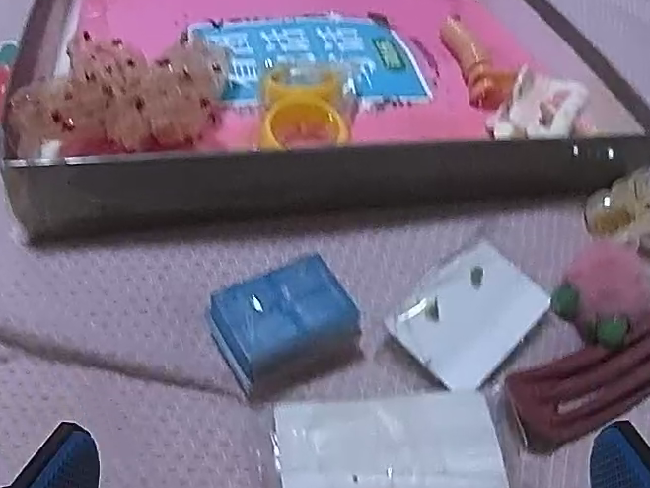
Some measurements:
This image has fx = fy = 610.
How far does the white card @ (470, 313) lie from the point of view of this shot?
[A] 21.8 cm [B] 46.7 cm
[A] 21.8 cm
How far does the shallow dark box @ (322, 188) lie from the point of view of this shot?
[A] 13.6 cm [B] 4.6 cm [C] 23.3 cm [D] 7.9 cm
[C] 23.3 cm
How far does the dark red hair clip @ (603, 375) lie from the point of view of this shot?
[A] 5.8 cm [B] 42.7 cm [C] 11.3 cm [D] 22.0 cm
[D] 22.0 cm
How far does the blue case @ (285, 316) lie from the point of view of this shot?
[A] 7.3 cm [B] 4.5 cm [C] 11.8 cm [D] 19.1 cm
[D] 19.1 cm
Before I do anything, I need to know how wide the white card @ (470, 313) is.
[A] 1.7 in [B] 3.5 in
[A] 1.7 in
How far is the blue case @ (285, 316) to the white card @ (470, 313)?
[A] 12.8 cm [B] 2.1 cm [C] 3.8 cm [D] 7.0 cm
[D] 7.0 cm
